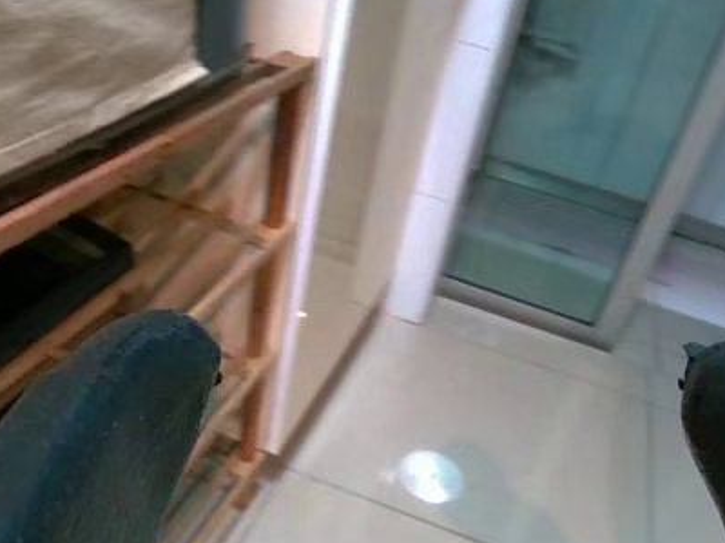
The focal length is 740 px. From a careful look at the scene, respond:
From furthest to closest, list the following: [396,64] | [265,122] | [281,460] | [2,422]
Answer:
[281,460], [396,64], [265,122], [2,422]

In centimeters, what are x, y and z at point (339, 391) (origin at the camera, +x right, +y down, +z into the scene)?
(-3.9, 19.5, 118.9)

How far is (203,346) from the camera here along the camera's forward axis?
10.1cm

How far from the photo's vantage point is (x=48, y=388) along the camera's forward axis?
74mm

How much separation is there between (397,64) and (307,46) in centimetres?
20.8

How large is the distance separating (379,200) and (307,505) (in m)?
0.434

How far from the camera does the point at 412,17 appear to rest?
884 millimetres

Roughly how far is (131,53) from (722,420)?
1.437 feet

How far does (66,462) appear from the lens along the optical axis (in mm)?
64

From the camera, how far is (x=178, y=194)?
81.4 centimetres

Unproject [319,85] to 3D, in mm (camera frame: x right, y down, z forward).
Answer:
(-43, -183, 730)

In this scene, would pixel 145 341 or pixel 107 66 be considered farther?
pixel 107 66

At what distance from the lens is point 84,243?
663 millimetres

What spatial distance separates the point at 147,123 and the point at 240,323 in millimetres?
381

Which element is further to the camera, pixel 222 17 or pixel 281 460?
pixel 281 460

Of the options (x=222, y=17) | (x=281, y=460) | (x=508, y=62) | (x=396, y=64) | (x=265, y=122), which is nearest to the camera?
(x=222, y=17)

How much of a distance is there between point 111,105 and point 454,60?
785 millimetres

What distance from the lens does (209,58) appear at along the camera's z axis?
0.555 meters

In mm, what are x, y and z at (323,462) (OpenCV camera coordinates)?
(-59, 277, 1063)

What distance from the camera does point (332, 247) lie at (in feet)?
2.990

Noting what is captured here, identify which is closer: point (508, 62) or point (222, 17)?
point (222, 17)

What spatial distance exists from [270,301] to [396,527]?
0.379 meters

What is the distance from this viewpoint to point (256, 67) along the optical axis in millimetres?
667
